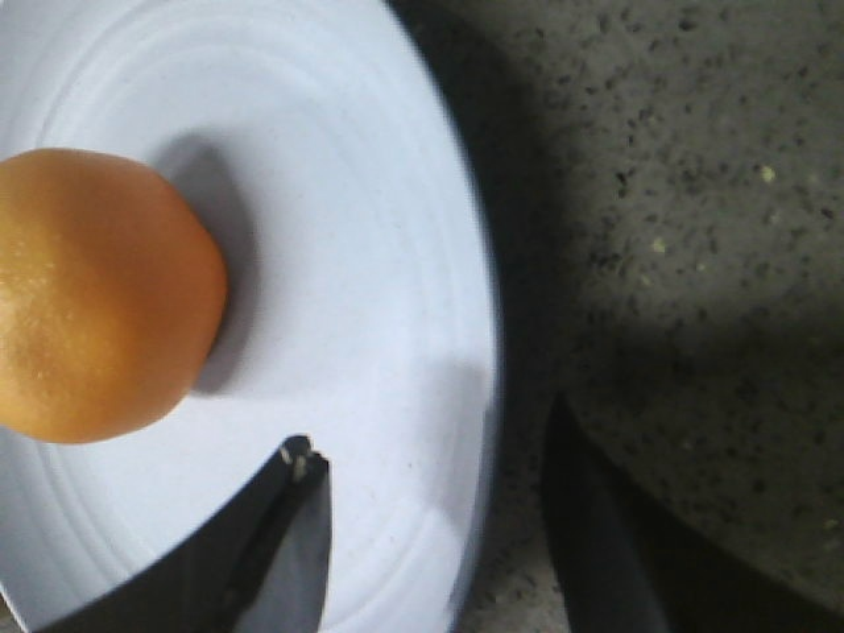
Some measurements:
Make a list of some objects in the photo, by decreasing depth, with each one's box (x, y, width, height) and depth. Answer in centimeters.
white plate: [0, 0, 498, 633], 17.0 cm
orange fruit: [0, 149, 226, 294], 14.5 cm

